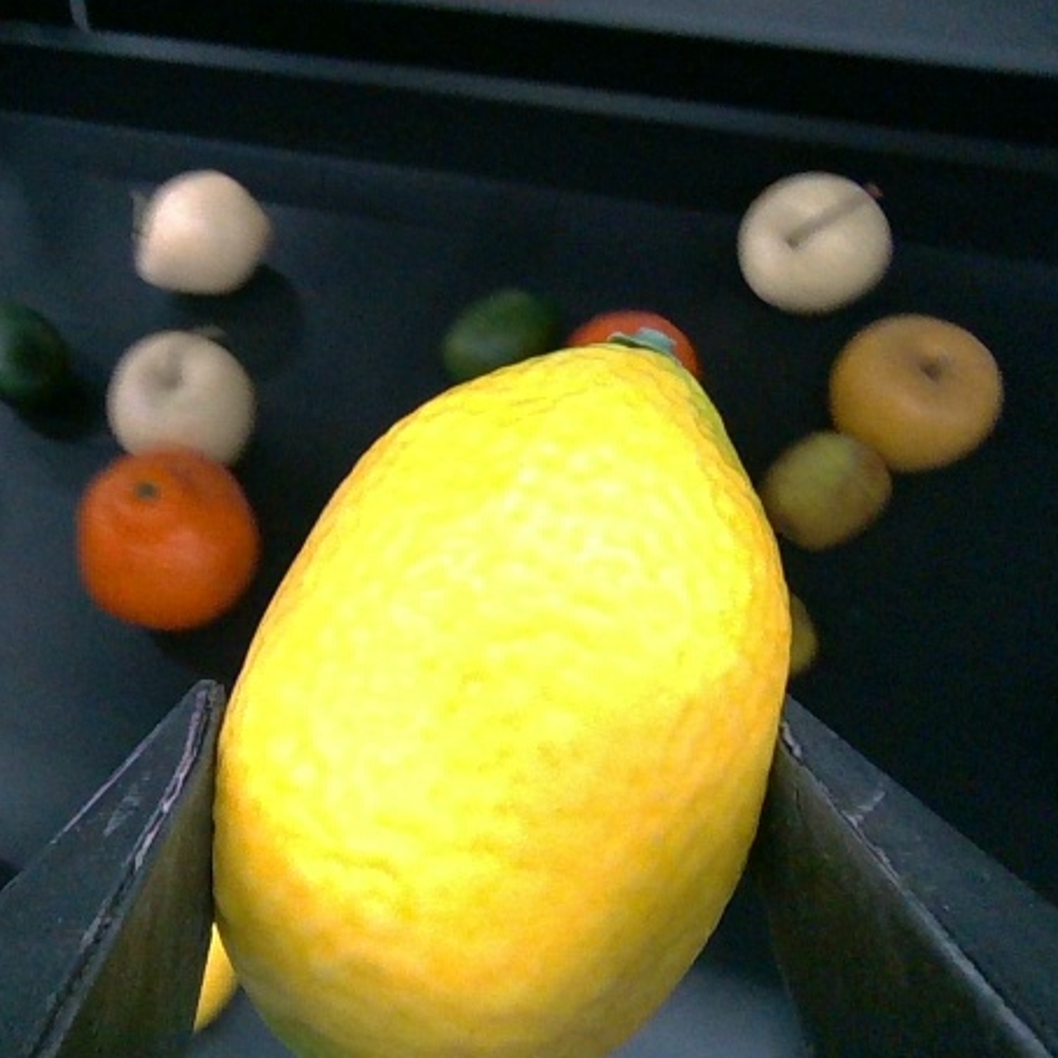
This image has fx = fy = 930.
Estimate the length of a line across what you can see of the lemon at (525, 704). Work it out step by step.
Actual span ≈ 5.1 cm
Endpoints: (236, 683), (778, 724)
Apparent span = √((778 - 236)² + (724 - 683)²) = 544 px
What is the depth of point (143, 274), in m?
0.64
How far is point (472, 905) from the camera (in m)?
0.07
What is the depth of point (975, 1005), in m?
0.06
